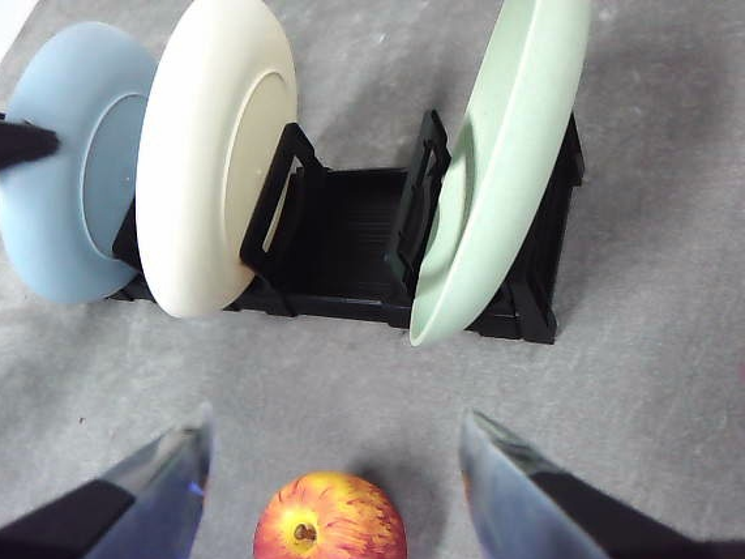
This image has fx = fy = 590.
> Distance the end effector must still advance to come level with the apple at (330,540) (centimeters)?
10.0 cm
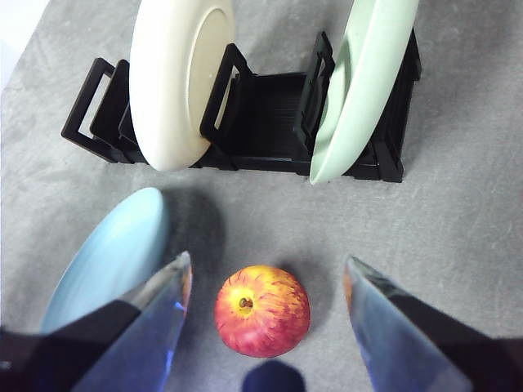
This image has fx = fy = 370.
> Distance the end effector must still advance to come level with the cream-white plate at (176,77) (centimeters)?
18.1 cm
